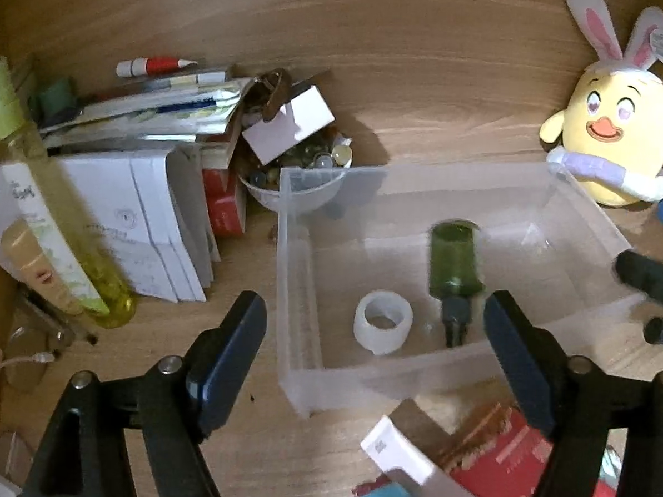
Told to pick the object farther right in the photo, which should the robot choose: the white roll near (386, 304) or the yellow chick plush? the yellow chick plush
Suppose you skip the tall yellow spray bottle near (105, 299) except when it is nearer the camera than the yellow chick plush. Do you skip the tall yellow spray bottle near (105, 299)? no
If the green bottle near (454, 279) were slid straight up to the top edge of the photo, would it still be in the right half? yes
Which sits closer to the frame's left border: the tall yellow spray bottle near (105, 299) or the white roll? the tall yellow spray bottle
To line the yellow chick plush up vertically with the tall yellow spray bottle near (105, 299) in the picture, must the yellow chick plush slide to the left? yes
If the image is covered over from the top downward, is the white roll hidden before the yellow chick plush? no
